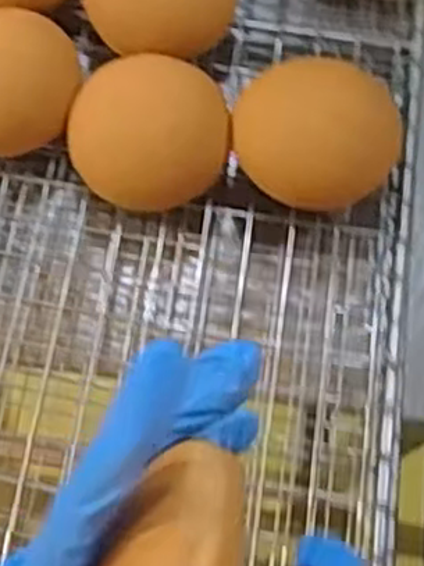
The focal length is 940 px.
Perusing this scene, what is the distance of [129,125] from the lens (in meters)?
0.546

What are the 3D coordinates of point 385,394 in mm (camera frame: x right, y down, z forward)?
(94, 60, 539)

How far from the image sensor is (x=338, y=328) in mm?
559

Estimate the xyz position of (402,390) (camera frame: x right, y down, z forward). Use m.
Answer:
(0.105, 0.058, 0.547)

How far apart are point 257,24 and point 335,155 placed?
0.467 feet

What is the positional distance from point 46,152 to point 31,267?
7.5 centimetres

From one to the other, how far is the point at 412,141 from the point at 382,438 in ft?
0.630

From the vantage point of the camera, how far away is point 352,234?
1.895 feet

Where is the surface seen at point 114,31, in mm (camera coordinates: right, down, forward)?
(-62, -160, 587)

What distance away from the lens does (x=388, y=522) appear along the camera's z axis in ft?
1.691

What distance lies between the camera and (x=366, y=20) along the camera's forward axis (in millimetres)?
638

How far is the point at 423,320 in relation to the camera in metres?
0.594

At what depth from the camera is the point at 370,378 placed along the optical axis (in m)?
0.545

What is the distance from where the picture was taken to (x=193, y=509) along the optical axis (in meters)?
0.277

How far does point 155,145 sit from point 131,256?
0.256 feet

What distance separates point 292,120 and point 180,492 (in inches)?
12.57

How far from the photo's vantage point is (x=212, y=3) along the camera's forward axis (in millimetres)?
589

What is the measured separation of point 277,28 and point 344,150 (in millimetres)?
134
